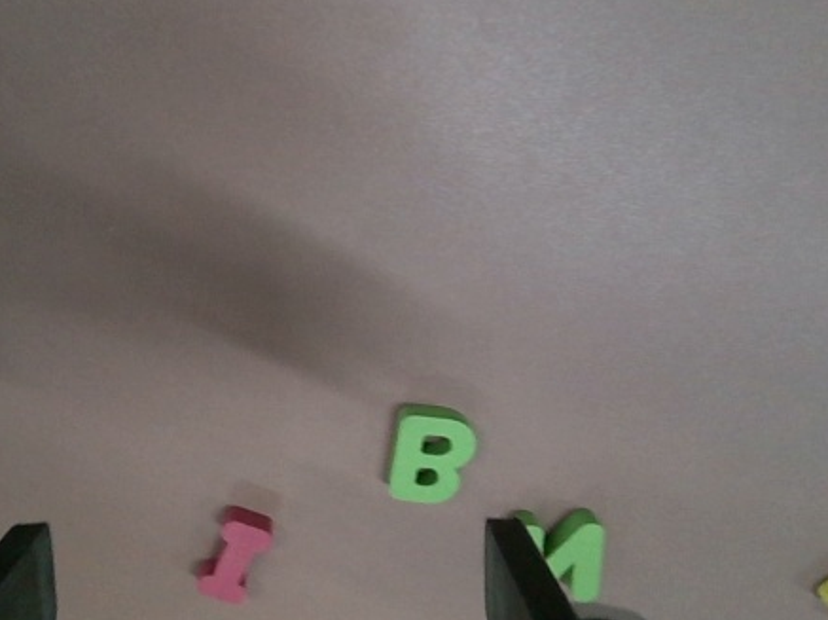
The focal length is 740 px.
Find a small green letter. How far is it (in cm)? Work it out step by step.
Pixel: (434, 437)
Endpoints: (393, 449), (468, 460)
Span in pixels = √((468 - 393)² + (460 - 449)²) = 76 px
Physical span ≈ 2.4 cm
Distance = focal length × physical span / span in pixels = 740 × 2.4 / 76 = 23.4 cm
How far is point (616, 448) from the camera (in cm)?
24.2
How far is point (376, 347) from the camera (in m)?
0.230
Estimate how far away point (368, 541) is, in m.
0.251
